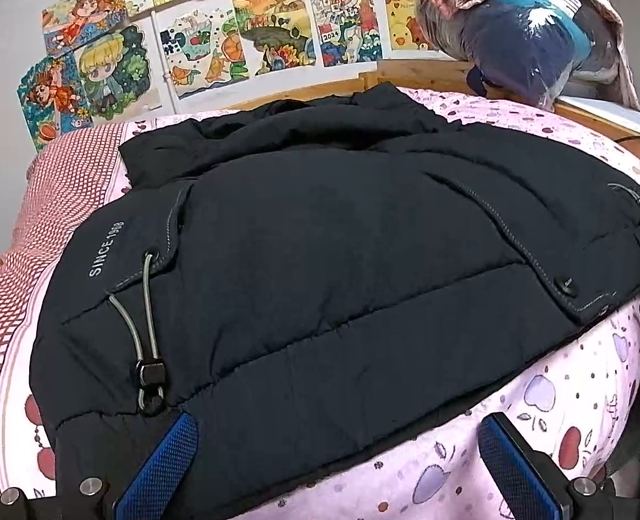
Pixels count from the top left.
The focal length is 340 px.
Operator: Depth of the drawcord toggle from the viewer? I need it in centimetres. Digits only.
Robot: 10.8
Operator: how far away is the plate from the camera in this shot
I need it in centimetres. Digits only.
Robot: No plate visible.
